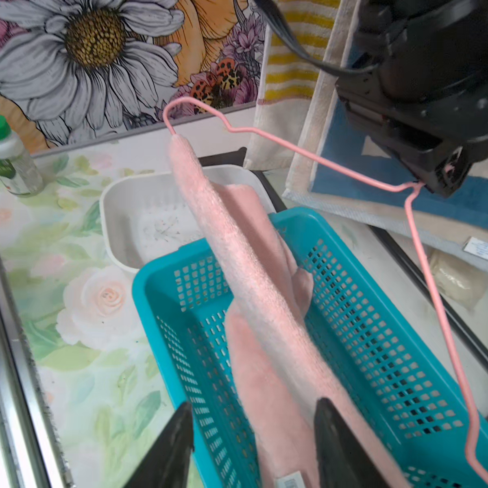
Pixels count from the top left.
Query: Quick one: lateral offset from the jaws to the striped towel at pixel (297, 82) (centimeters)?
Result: Roughly 5.2 centimeters right for the striped towel at pixel (297, 82).
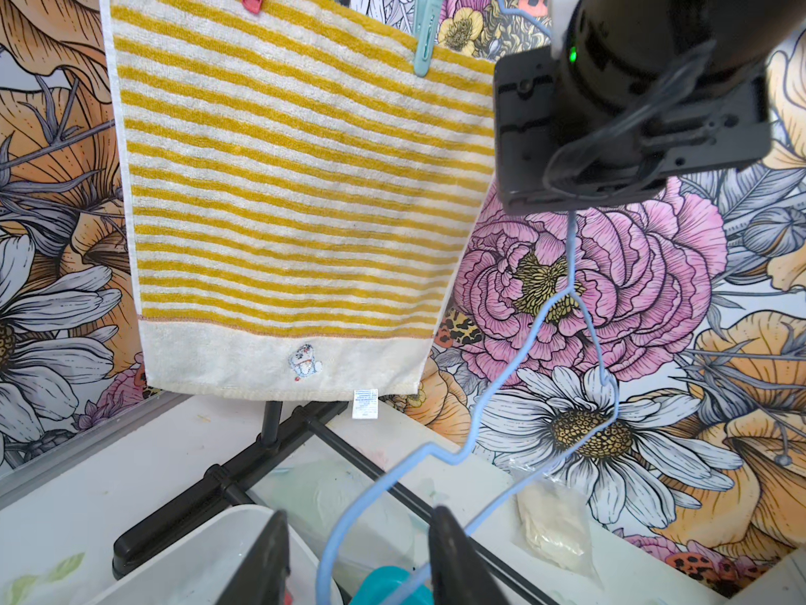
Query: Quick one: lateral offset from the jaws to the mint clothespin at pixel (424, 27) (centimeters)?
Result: Roughly 4.8 centimeters right for the mint clothespin at pixel (424, 27).
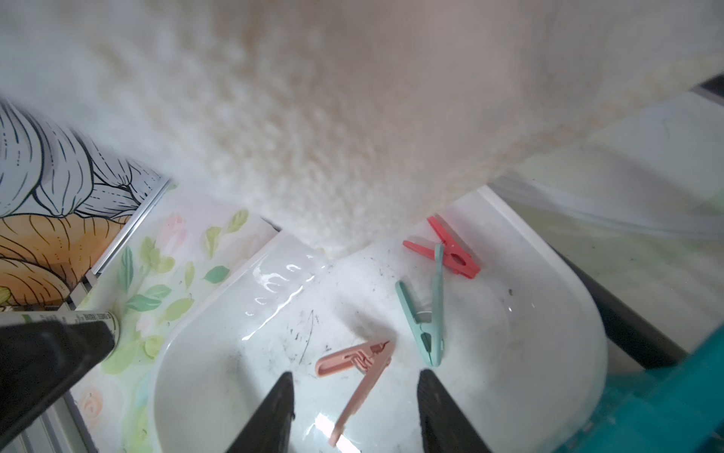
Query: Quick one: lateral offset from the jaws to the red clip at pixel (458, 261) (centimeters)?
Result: Roughly 7.4 centimeters right for the red clip at pixel (458, 261).
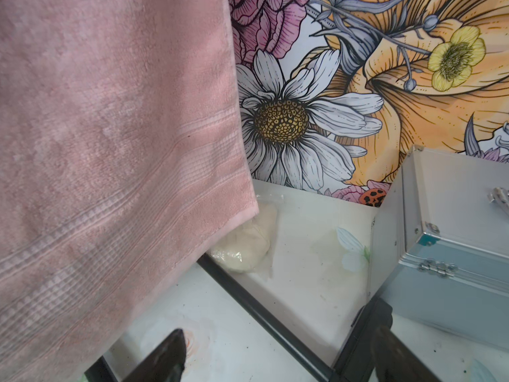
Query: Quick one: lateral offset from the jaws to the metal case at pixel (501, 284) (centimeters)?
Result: Roughly 22.1 centimeters right for the metal case at pixel (501, 284).
